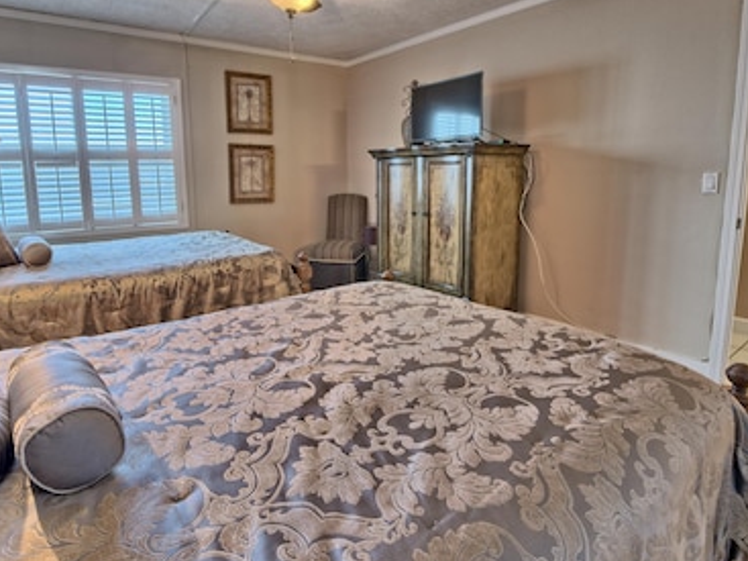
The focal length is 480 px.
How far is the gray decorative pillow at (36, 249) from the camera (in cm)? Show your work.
Endpoints: (15, 251), (52, 251)
Physical size: about 21.8 cm
Apparent size = 52 - 15 = 37 px
Distance = focal length * physical size / apparent size = 480 * 21.8 / 37 = 282.8 cm
